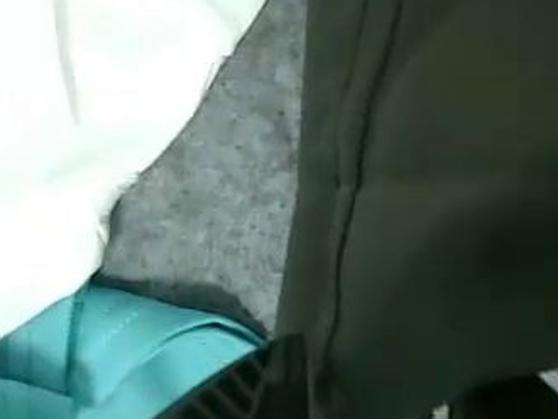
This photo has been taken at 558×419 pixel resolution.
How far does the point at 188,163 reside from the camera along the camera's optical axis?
17.4 cm

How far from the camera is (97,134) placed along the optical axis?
0.172 meters

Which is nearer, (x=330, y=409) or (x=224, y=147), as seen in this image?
(x=330, y=409)

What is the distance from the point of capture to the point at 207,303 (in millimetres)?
183

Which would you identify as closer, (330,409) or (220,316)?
(330,409)

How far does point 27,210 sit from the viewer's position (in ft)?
0.587

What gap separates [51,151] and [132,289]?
3.7cm

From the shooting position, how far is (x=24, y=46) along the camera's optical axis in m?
0.168

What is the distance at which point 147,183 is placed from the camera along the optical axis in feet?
0.579

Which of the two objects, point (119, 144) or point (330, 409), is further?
point (119, 144)

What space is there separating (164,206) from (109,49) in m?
0.036

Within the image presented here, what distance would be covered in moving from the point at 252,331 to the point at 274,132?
4.7 cm

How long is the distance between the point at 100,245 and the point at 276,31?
63mm

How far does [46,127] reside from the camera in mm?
173

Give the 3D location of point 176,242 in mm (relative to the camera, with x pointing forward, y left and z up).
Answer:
(180, 23, -8)

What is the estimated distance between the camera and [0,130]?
0.174m

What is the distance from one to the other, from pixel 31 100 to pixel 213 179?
4.2 centimetres

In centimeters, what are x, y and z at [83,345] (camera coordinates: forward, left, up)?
(18.6, 4.6, -3.2)

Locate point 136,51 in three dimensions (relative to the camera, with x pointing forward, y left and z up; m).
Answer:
(0.166, 0.030, 0.033)

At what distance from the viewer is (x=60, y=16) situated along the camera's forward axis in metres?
0.166

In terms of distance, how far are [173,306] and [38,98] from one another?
0.055 metres
